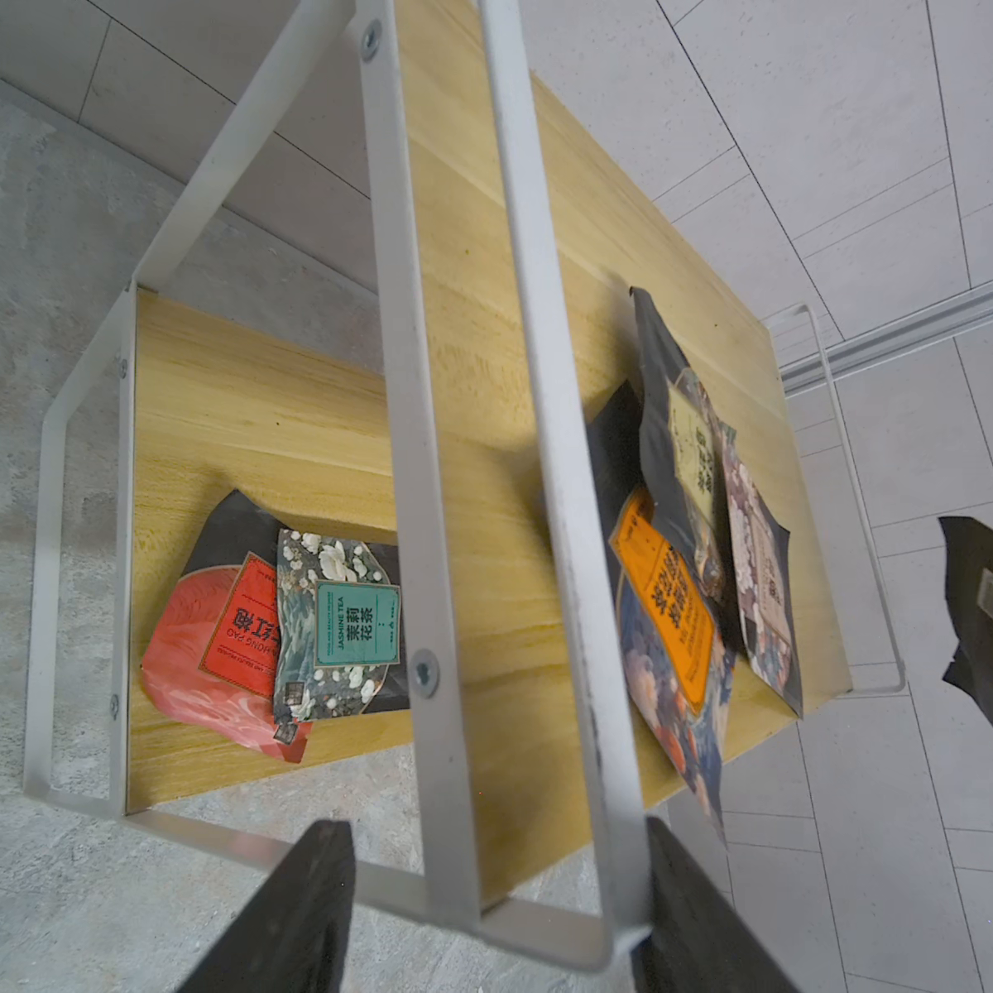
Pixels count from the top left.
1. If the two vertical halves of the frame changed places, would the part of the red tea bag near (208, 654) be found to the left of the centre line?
No
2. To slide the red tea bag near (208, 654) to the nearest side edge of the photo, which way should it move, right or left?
Left
